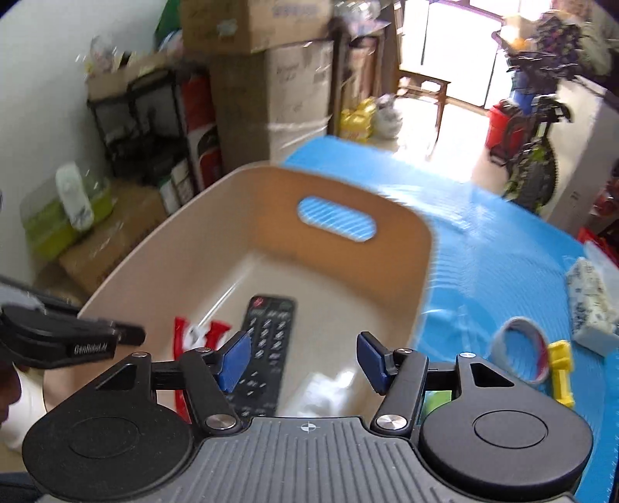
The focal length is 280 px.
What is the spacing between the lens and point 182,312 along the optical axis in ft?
0.871

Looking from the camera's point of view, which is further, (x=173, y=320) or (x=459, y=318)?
(x=459, y=318)

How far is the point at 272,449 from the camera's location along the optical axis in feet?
0.165

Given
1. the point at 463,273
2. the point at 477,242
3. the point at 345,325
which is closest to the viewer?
the point at 345,325

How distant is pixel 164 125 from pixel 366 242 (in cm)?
97.0

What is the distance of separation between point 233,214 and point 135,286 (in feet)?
0.410

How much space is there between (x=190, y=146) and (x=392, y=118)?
114.9 centimetres

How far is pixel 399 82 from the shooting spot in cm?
148.5

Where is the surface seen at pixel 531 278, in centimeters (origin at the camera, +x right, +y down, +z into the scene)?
(33.1, 0.9, 33.5)

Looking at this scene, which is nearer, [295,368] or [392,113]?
[295,368]

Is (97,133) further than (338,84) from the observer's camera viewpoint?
No

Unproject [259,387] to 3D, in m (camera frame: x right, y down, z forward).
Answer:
(-0.041, 0.096, 0.227)

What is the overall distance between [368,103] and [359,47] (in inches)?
13.80

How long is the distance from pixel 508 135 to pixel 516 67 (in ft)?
1.984

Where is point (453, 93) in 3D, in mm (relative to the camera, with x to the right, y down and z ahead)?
(1462, -1811, 2233)

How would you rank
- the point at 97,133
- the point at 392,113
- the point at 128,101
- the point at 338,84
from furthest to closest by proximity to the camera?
the point at 392,113 > the point at 338,84 > the point at 97,133 > the point at 128,101

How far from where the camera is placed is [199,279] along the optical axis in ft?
0.904

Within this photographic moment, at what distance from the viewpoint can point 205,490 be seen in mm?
37

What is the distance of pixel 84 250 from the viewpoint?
0.655 metres

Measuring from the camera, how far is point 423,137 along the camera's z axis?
1.656m

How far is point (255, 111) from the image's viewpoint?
78.9cm

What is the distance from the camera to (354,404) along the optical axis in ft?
0.767

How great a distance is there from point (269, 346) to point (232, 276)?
0.104 meters
